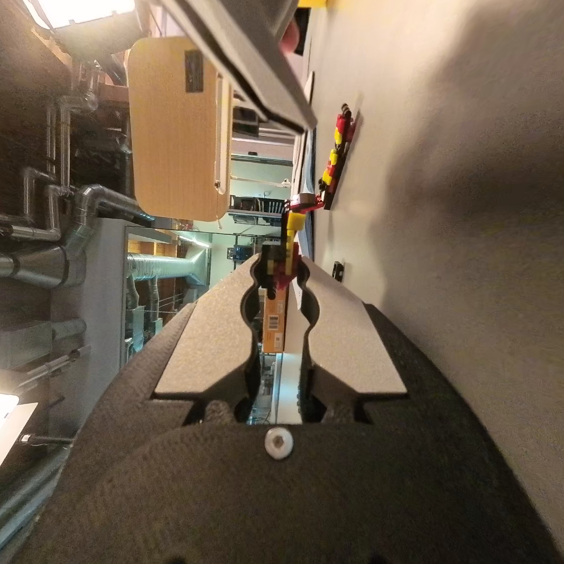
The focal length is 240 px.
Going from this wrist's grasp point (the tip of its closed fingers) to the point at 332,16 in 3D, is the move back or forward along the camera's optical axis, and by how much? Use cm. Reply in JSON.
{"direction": "forward", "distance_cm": 13.1}

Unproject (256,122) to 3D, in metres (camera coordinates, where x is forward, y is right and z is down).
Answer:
(2.098, -0.228, -1.416)

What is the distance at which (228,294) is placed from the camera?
100 mm

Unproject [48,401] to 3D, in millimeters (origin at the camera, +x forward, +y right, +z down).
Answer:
(2648, -2618, 1343)

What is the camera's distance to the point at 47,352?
2.221 m

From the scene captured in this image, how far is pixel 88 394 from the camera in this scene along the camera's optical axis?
2787 millimetres

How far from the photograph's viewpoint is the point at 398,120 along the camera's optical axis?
11.2cm

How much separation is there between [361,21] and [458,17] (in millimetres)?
144

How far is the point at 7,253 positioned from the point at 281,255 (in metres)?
2.942

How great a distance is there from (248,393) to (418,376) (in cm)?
5.1

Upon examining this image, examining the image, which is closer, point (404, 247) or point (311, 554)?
point (311, 554)

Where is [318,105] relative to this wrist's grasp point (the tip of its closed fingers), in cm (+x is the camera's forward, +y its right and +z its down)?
(17.9, 5.1, -23.2)

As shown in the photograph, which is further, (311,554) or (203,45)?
(203,45)

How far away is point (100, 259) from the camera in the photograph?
2.697 m

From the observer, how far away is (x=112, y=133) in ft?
9.494

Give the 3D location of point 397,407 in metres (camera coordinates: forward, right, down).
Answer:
(0.061, 0.030, 0.032)

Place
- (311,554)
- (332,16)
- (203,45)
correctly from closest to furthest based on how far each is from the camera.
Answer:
(311,554)
(203,45)
(332,16)

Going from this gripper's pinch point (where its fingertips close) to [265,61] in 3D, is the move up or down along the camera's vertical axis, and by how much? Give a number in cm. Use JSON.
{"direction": "up", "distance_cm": 7.9}

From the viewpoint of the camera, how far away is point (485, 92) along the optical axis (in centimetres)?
6.6

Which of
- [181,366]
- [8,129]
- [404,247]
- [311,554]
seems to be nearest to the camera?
[311,554]

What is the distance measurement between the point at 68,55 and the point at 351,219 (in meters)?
3.849

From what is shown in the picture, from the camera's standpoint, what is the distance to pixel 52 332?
2.299 metres

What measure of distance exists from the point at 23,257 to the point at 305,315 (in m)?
2.986

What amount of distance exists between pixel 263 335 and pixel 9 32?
3420 mm

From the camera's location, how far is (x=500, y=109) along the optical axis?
61 mm

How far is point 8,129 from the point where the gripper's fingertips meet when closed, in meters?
3.407

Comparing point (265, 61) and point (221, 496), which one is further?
point (265, 61)
